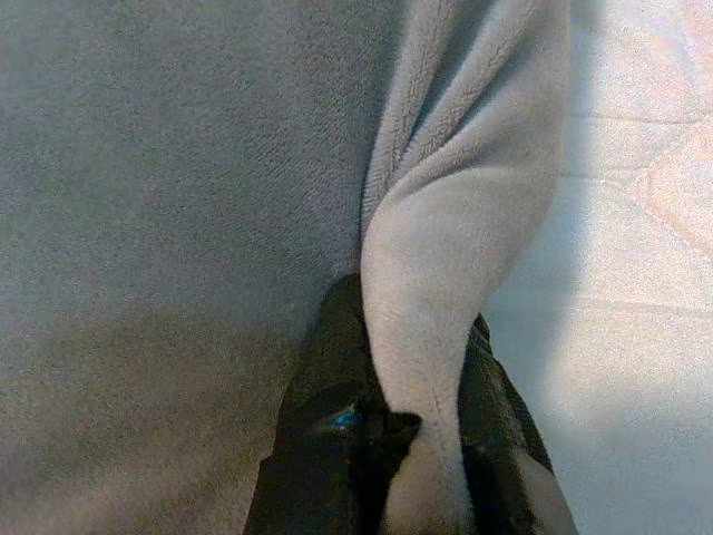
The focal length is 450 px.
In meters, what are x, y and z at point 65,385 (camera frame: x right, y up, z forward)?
(-0.053, -0.022, 0.084)

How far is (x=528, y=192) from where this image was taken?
0.090m

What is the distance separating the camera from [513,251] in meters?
0.083

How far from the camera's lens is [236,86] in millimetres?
90

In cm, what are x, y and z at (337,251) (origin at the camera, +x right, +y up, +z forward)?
(-0.4, 0.3, 9.4)

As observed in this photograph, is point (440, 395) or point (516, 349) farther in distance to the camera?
point (516, 349)

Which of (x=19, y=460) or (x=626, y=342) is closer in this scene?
(x=19, y=460)

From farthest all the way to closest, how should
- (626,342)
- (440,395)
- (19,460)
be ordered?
1. (626,342)
2. (19,460)
3. (440,395)

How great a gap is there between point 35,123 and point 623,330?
13.4cm

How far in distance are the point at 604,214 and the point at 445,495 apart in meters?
0.091

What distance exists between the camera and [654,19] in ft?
0.437

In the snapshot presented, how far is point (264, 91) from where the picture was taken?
9.0 cm

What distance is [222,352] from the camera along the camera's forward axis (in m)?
0.088

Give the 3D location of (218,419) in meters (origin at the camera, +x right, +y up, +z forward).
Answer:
(-0.026, -0.029, 0.087)

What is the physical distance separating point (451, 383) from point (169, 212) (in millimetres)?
63

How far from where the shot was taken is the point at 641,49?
0.432ft

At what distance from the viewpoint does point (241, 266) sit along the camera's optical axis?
9.2 centimetres

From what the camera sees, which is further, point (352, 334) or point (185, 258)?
point (185, 258)

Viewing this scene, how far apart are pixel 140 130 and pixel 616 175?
0.382ft

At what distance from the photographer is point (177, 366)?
8.6 centimetres

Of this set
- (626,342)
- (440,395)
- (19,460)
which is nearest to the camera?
(440,395)

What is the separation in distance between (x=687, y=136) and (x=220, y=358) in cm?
13.1

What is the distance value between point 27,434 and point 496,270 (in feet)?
0.289
